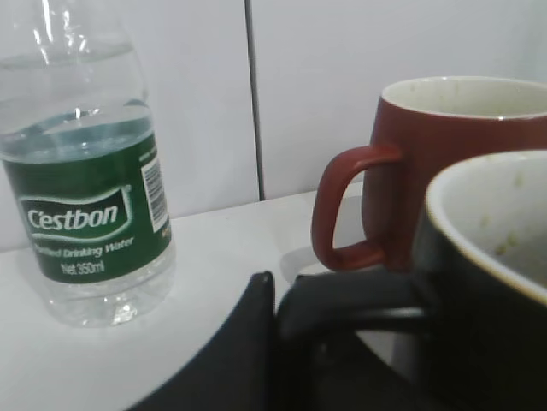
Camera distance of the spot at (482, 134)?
15.4 cm.
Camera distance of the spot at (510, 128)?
15.2 cm.
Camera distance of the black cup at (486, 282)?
6.5 cm.
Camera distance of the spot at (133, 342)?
17.1 cm.
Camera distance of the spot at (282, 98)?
26.1 cm.
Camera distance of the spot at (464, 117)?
15.6 cm.
